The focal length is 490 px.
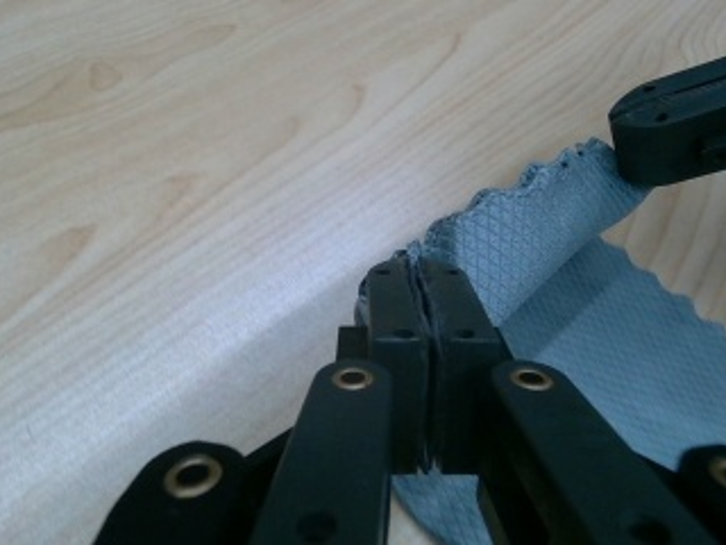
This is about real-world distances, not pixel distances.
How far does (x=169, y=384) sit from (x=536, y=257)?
10.3cm

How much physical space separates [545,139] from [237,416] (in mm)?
163

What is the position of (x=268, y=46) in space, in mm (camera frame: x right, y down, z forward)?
(-40, -95, 208)

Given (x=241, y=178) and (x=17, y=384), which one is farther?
(x=241, y=178)

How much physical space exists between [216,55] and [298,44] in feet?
0.12

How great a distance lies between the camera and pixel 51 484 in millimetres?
119

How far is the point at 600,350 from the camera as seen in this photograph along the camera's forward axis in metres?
0.15

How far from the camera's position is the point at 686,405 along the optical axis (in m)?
0.15

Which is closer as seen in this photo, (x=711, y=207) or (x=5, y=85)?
(x=5, y=85)

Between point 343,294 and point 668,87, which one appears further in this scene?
point 343,294

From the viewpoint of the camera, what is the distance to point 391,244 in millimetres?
169

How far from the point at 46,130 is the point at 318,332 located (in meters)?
0.12

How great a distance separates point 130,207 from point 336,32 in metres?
0.12

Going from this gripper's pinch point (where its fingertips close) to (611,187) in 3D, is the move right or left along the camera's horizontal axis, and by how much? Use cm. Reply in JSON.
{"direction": "right", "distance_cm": 5.8}

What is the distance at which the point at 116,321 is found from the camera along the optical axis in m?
0.14

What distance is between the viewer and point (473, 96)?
0.697 feet

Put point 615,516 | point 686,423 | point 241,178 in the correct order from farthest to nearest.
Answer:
point 241,178 → point 686,423 → point 615,516

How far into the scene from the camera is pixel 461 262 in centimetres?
10.7

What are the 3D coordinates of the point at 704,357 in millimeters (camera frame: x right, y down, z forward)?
(112, 28, 161)

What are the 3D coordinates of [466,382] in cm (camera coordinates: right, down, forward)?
(1.6, 1.7, 7.4)

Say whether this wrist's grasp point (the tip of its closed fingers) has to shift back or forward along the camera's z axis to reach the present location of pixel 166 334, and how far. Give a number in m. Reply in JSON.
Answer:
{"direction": "forward", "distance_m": 0.028}

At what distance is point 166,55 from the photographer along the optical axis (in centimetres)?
19.6

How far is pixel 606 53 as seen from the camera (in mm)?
245

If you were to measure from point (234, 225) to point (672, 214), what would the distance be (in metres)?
0.17

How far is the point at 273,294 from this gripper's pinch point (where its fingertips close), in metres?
0.05

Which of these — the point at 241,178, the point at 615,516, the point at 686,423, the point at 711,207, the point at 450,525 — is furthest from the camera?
the point at 711,207

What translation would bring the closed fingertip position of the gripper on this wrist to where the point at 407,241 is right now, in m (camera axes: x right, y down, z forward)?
(0.006, -0.018, 0.057)
